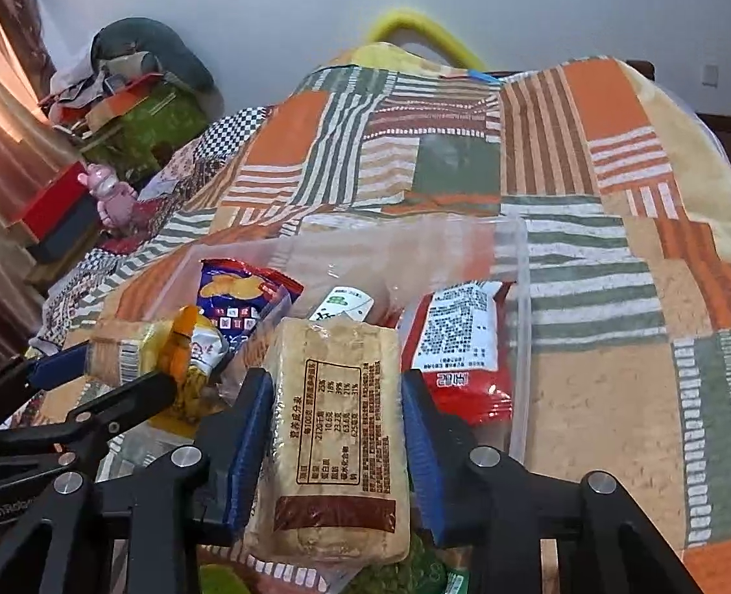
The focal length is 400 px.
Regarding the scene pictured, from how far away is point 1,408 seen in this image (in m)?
0.135

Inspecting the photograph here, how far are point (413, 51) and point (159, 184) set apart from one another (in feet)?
3.363

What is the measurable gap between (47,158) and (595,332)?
205.2 centimetres

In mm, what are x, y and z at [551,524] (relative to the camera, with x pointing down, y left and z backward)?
(46, -39, -65)

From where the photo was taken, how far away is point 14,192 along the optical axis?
47.18 inches

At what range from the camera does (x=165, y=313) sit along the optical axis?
274 mm

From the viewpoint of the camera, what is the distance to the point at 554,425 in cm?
19.7

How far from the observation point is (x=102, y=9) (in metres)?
1.243

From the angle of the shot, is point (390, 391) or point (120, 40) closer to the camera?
point (390, 391)

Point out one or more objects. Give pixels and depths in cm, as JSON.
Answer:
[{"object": "rice-cake pack", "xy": [336, 439], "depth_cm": 10.2}]

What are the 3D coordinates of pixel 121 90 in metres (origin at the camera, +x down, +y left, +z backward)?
(-0.842, 0.977, -1.252)

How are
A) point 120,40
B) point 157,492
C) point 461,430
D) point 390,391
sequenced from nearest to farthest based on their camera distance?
1. point 157,492
2. point 461,430
3. point 390,391
4. point 120,40

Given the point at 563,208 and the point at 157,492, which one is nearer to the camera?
the point at 157,492

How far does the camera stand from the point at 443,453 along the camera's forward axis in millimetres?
84

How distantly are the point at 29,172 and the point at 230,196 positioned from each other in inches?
58.63

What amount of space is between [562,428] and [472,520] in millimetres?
159

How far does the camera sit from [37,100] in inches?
51.05

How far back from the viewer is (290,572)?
0.573ft
